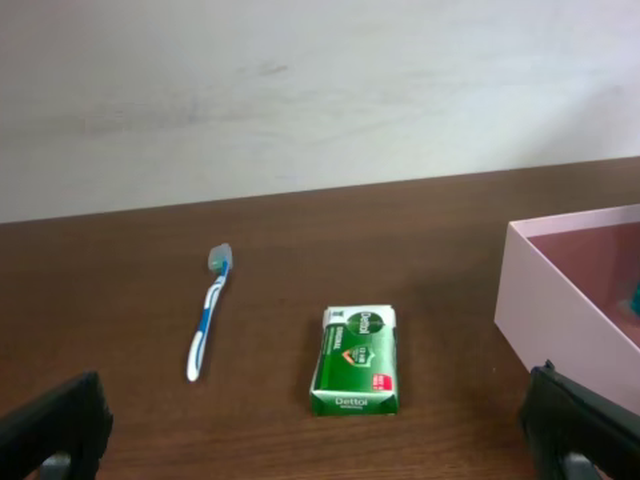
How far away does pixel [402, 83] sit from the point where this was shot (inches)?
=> 22.0
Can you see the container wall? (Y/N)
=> Y
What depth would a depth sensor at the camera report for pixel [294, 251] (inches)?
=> 19.0
